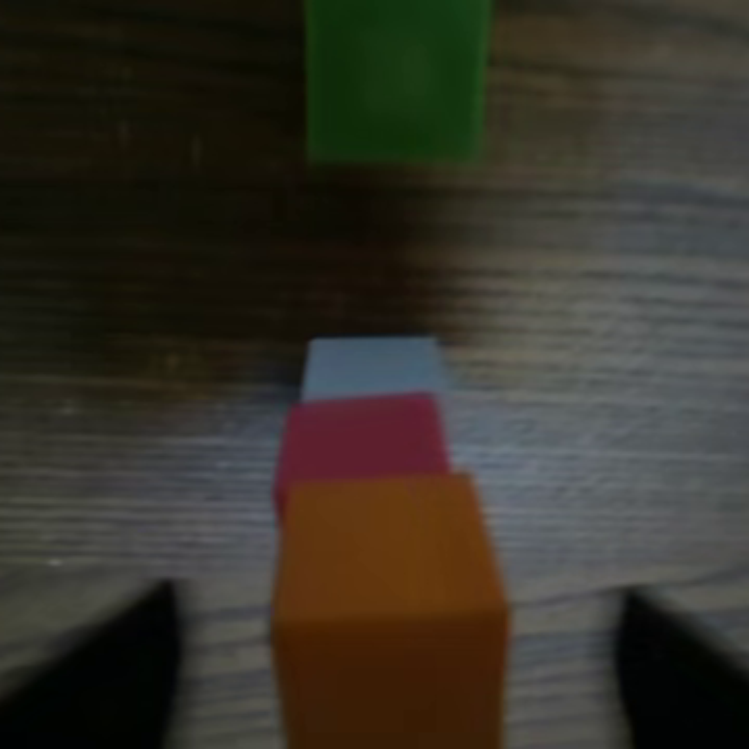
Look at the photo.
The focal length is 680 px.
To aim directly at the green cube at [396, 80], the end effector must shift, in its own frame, up.
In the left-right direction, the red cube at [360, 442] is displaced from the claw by 0.2 in left.
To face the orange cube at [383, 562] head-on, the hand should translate 0.0 in left and 0.8 in up.
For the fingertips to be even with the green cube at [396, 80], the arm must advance 1.4 in.
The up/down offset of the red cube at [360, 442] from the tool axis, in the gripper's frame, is 0.8 in up.
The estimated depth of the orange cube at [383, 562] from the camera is 3.1 in.
